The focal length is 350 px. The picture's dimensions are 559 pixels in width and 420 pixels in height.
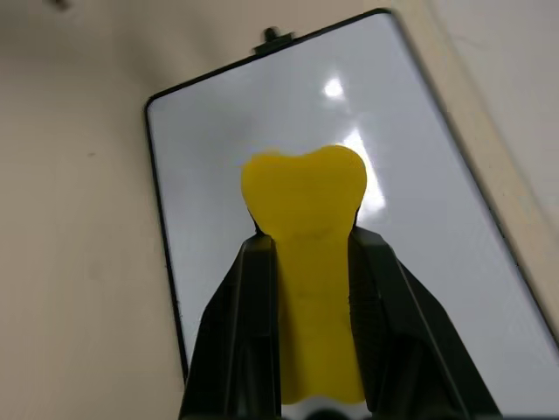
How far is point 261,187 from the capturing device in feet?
0.306

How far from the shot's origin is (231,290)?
2.85 inches

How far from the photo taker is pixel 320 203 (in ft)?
0.301

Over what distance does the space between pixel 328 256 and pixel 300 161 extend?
1.05 inches

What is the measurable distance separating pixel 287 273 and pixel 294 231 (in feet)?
0.036

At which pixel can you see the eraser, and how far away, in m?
(306, 201), 0.092 m

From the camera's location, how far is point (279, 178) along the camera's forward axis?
0.306 ft

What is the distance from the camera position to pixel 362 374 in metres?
0.080

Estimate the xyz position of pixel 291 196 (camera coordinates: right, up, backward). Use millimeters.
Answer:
(4, 4, -92)

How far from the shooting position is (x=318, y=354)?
0.086 meters

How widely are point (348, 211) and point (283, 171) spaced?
21 mm

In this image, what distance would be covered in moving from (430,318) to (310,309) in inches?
1.25

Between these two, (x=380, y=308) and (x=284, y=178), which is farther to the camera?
(x=284, y=178)

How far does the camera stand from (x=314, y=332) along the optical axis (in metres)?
0.087

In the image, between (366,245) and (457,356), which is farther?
(366,245)

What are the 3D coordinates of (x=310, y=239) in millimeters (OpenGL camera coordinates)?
(9, -8, -91)

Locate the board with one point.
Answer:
(420, 218)

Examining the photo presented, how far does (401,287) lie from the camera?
0.069m
